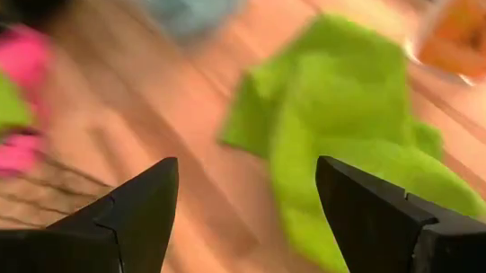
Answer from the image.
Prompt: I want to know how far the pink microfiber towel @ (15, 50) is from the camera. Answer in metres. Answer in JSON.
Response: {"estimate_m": 0.405}

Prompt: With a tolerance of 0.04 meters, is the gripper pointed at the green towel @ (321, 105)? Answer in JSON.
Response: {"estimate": false}

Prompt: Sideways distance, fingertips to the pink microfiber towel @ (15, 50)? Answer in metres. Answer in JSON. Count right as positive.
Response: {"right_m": -0.305}

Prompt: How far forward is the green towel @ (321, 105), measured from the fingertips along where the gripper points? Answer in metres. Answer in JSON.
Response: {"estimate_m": 0.162}

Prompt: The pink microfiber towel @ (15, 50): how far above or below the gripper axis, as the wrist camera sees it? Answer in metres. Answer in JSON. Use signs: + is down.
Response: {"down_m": -0.003}

